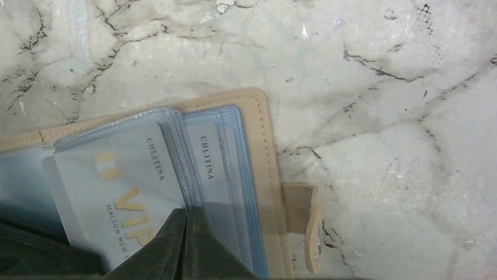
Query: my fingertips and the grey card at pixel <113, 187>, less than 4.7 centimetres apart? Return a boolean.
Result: true
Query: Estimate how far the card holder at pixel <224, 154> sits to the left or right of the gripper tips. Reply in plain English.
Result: Lining my fingers up with the card holder at pixel <224, 154> takes a sideways move of 1.5 centimetres to the right.
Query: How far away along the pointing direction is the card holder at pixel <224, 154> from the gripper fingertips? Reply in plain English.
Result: Along the gripper's pointing direction, the card holder at pixel <224, 154> lies ahead of the fingertips by 1.8 centimetres.
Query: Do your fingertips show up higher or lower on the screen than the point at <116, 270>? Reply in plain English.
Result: In the photo, the fingertips appear higher than the point at <116, 270>.
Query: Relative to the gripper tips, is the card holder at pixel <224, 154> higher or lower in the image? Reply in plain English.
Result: In the image, the card holder at pixel <224, 154> appears higher than the gripper tips.
